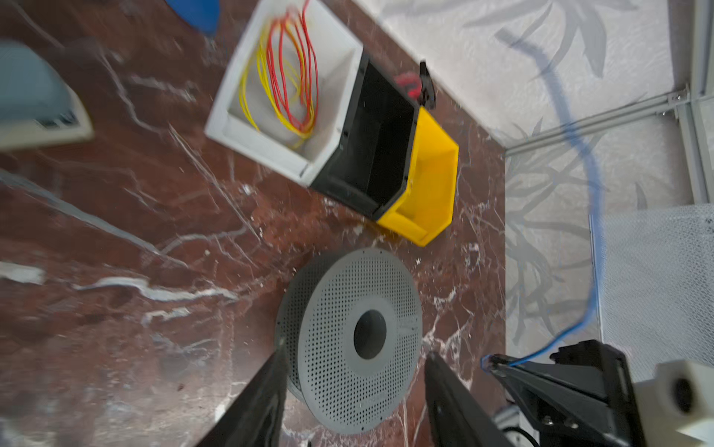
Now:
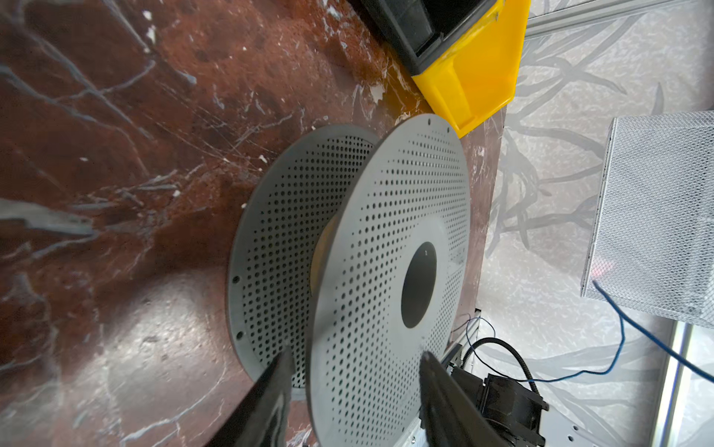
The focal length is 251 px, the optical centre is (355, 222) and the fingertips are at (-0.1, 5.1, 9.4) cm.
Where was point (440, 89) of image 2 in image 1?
[392, 224]
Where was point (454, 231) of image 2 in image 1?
[399, 305]
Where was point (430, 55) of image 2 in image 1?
[379, 213]
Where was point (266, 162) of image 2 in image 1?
[295, 271]
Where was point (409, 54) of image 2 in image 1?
[367, 214]
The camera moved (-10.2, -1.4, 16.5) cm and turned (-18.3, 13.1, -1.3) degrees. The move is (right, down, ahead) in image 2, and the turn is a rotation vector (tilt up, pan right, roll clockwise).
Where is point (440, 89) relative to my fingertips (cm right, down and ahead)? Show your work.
In image 1: (392, 224)
Lens distortion: small
Without the rotation = (392, 224) rotated by (18.3, -13.1, 1.3) degrees = (335, 141)
Disparity in x = 335 - 440 = -105 px
Pixels from centre = 335 - 355 = -20 px
Depth = (focal length * move right - pixels from centre * move ahead) / disparity = (251 * (-10.2) - (-20) * 16.5) / (-105) = (-2560.2 - (-330)) / (-105) = -2230.2 / (-105) = 21.2 cm
Right of the camera ≈ 7.2 cm
Down from the camera ≈ -10.5 cm
Offset = (right, down, depth) - fingertips = (7.2, -10.5, 21.2) - (-0.1, 5.1, 9.4) = (7.3, -15.6, 11.8) cm
If I closed now, would that point be between the fingertips? no
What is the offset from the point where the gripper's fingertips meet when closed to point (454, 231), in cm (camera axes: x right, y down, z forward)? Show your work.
In image 1: (399, 305)
Lens distortion: small
Without the rotation = (399, 305) rotated by (18.3, -13.1, 1.3) degrees = (339, 221)
Disparity in x = 339 - 454 = -115 px
Pixels from centre = 339 - 355 = -16 px
Depth = (focal length * move right - pixels from centre * move ahead) / disparity = (251 * (-10.2) - (-16) * 16.5) / (-115) = (-2560.2 - (-264)) / (-115) = -2296.2 / (-115) = 20.0 cm
Right of the camera = (x - centre x) * depth / focal length = (454 - 355) * 20.0 / 251 = 7.9 cm
Down from the camera = (y - centre y) * depth / focal length = (231 - 222) * 20.0 / 251 = 0.7 cm
Offset = (right, down, depth) - fingertips = (7.9, 0.7, 20.0) - (-0.1, 5.1, 9.4) = (8.0, -4.4, 10.6) cm
If I closed now, would that point be between the fingertips? no
